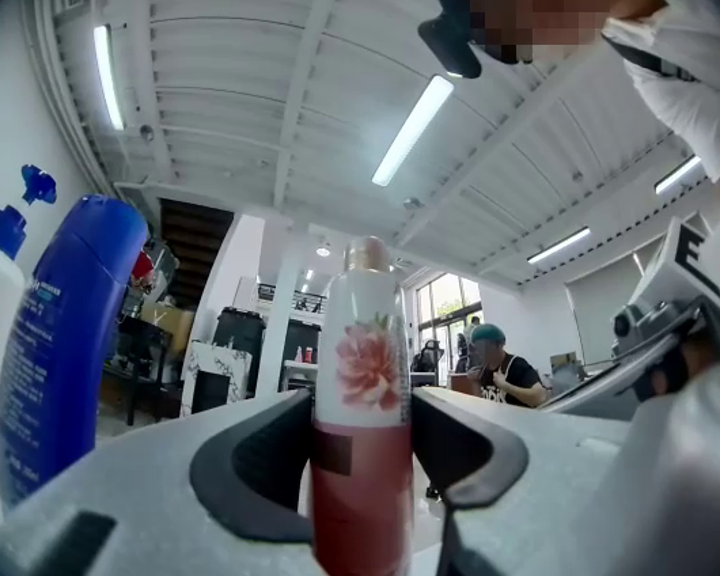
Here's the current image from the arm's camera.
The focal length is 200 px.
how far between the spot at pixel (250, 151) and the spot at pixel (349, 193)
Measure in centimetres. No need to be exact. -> 135 centimetres.
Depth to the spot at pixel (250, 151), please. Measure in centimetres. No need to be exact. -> 202 centimetres.
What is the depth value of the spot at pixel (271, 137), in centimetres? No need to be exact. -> 189 centimetres.
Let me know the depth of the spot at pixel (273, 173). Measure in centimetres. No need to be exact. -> 233 centimetres.
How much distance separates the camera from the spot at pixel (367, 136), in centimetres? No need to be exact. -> 188 centimetres.
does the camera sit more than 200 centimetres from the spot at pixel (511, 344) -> Yes.
